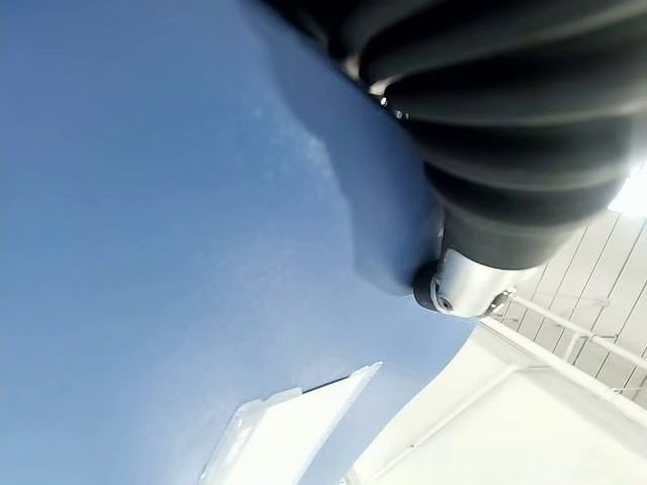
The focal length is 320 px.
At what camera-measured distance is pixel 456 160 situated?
77mm

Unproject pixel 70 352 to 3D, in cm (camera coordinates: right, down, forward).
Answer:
(-6.8, 2.4, 8.4)

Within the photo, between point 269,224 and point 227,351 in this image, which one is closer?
point 269,224

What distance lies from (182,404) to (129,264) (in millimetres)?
64

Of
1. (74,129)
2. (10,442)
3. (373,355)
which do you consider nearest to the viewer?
(74,129)

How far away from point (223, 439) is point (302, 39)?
0.15m

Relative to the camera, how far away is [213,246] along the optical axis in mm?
86

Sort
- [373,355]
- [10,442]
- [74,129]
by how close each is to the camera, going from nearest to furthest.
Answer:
[74,129]
[10,442]
[373,355]

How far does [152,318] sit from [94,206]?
0.04m

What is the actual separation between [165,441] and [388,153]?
131 mm

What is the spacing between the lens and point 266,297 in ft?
0.34

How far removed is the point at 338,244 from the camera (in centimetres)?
10.6

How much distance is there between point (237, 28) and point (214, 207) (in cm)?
3.8

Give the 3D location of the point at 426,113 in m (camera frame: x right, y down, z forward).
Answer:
(0.023, -0.035, 0.076)

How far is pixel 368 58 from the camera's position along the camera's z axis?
2.95 inches

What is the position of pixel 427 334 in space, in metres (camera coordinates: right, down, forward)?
(0.052, 0.040, 0.171)

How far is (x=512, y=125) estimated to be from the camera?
6.6cm

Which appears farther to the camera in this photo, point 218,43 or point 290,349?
point 290,349

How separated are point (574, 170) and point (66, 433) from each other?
0.15 m

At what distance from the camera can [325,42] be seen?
74 millimetres

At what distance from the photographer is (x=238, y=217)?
85mm

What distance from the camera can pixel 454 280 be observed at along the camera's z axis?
108mm

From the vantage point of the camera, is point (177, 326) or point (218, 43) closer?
point (218, 43)
